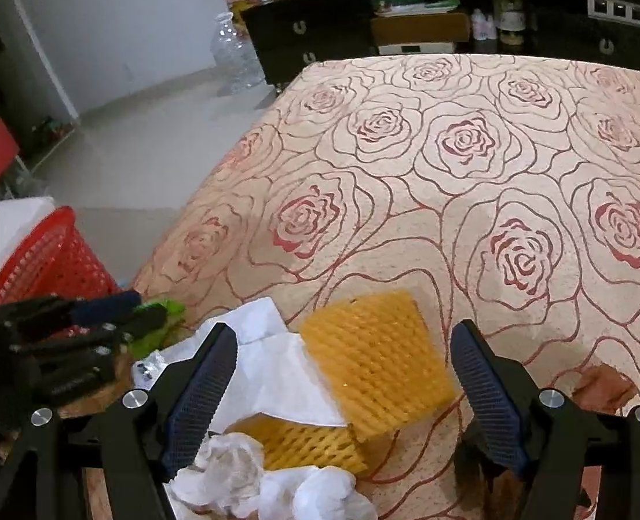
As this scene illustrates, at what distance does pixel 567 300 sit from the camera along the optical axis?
0.18 m

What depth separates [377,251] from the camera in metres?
0.25

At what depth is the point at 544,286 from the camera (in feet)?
0.62

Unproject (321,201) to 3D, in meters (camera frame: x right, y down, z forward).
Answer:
(0.001, -0.049, 0.299)

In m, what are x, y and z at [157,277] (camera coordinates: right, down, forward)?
(-0.145, 0.017, 0.297)

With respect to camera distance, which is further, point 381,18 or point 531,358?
point 381,18

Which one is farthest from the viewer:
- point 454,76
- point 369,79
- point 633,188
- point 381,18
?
point 381,18

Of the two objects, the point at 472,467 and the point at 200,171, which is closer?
the point at 472,467

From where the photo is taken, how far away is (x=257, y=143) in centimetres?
40.0

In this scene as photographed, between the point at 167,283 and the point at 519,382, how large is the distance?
27.8 cm

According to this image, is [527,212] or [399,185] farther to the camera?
[399,185]

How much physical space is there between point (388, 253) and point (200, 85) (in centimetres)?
227.3

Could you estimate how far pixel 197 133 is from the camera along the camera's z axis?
1.50 metres

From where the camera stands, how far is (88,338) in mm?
163

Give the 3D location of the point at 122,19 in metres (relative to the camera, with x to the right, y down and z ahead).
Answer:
(-1.442, -1.652, 1.814)

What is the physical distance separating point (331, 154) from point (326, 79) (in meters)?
0.21

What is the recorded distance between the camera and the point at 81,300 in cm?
20.8

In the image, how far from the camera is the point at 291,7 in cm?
108.5

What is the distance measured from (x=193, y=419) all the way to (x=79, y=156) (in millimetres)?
2782

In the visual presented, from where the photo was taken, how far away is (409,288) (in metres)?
0.22

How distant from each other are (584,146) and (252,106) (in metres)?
1.49

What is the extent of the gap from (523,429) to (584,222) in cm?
21.4

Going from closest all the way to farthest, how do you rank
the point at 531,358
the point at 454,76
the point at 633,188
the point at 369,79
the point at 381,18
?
the point at 531,358, the point at 633,188, the point at 454,76, the point at 369,79, the point at 381,18
